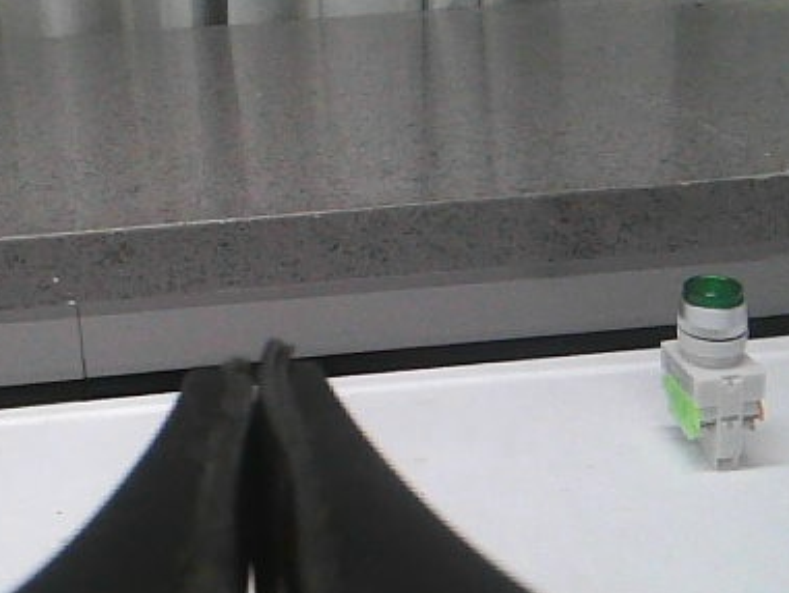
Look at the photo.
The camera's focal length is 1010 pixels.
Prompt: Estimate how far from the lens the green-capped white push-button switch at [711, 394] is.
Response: I'd estimate 17.2 inches.

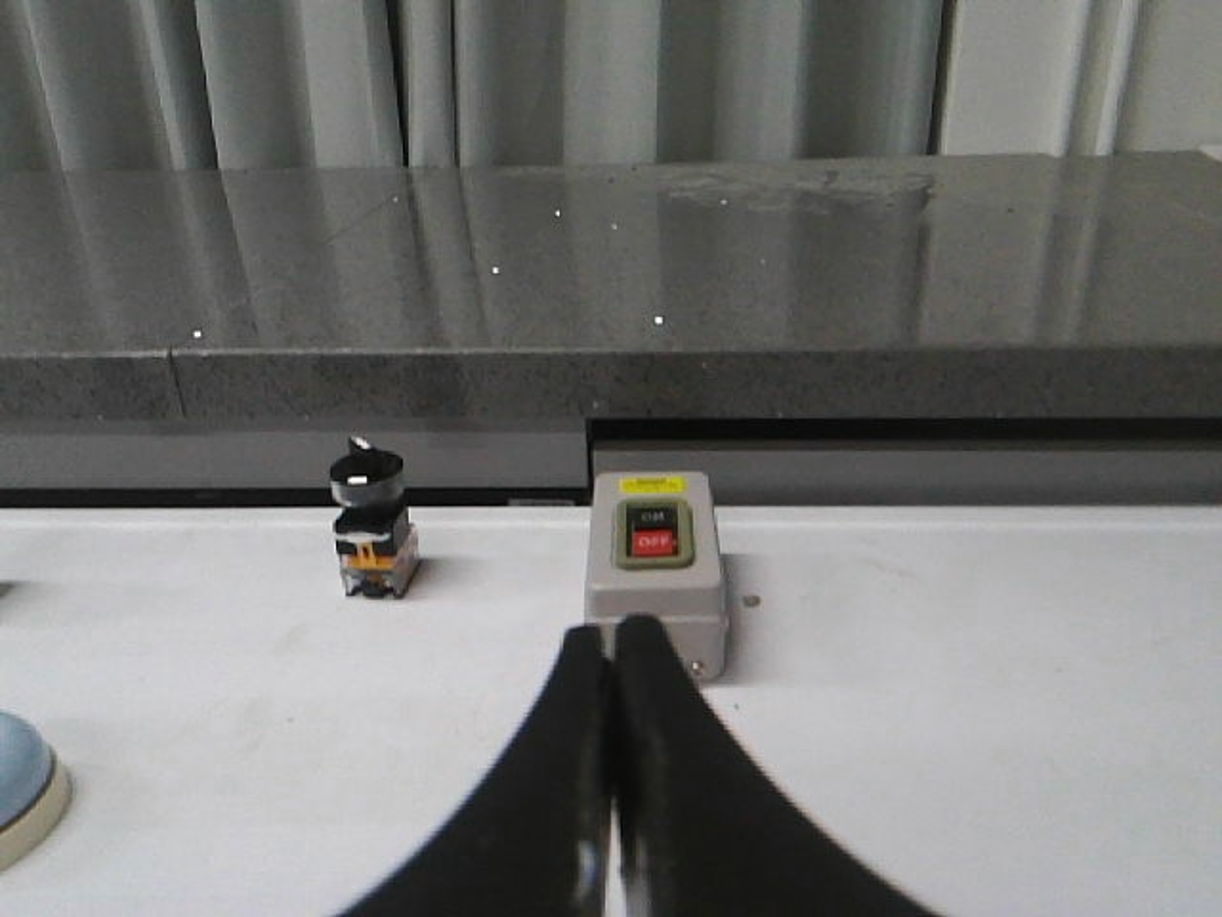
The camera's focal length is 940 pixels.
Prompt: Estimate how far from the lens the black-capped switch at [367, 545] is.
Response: I'd estimate 17.7 inches.

